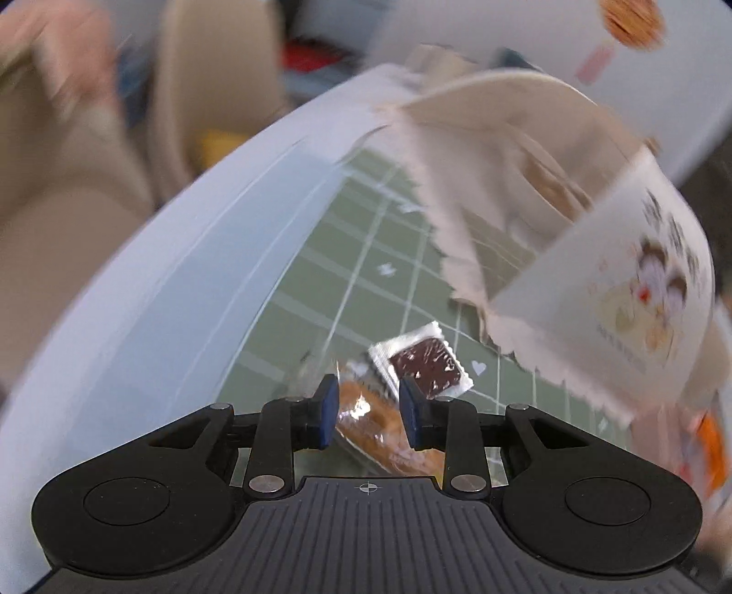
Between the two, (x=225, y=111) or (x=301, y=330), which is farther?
(x=225, y=111)

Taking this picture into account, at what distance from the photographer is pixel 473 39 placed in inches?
49.28

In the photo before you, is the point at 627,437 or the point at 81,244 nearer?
the point at 627,437

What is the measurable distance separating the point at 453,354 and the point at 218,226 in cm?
20.6

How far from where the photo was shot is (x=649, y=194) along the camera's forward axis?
266 mm

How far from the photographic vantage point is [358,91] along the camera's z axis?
523mm

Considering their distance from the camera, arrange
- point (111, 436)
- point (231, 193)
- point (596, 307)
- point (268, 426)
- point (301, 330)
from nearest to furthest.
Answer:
point (268, 426) → point (111, 436) → point (301, 330) → point (231, 193) → point (596, 307)

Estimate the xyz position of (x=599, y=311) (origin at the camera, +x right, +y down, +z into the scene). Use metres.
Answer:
(0.245, 0.010, 0.300)

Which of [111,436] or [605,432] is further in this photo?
[605,432]

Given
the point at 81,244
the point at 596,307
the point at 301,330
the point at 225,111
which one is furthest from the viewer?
the point at 225,111

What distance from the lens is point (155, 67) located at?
45.9 cm

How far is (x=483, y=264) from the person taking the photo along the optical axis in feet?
1.112

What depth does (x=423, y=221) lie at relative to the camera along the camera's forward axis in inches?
13.82

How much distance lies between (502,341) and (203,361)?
24.5 centimetres

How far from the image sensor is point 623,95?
1146 mm

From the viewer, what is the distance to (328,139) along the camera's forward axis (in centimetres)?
37.4

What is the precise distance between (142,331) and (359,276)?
0.543ft

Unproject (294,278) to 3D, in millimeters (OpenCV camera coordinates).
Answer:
(-52, -17, 242)

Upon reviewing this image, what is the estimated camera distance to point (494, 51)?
4.143ft

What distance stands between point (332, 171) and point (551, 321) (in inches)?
10.65

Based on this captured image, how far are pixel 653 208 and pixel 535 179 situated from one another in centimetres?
24.1

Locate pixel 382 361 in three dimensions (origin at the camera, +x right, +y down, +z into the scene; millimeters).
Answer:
(11, 40, 233)

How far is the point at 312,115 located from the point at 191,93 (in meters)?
0.380
